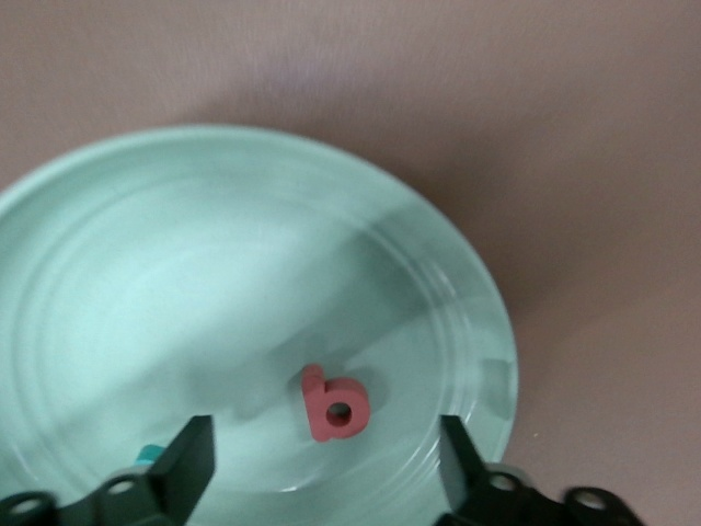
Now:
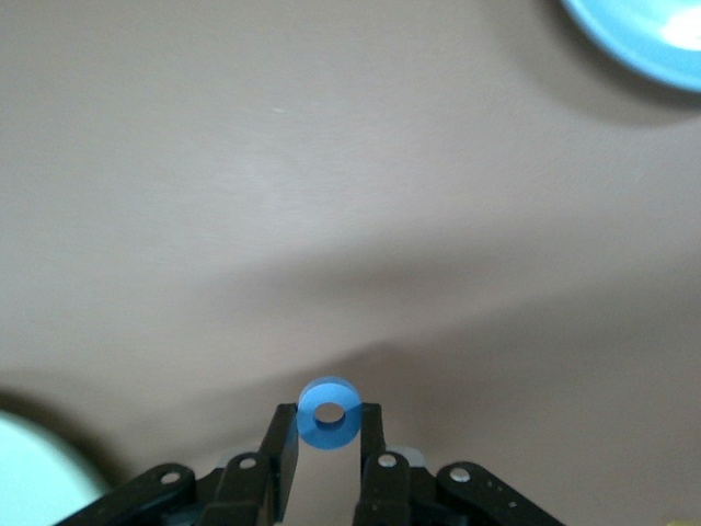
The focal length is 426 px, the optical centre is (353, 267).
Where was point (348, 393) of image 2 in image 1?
moved
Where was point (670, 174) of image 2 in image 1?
out of view
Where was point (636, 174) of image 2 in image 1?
out of view
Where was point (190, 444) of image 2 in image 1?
[509, 137]
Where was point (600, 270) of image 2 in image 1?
out of view
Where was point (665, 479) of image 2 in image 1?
out of view
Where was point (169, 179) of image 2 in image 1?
out of view
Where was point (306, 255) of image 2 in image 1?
out of view
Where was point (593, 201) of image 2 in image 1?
out of view
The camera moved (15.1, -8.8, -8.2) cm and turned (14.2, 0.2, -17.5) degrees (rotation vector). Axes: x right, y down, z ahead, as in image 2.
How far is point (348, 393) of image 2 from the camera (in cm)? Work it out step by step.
Match in image 1: it moved, so can't triangulate
Estimated depth ≈ 15.5 cm
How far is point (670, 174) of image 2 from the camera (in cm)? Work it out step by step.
Match in image 1: out of view, so can't triangulate
Estimated depth ≈ 22.8 cm
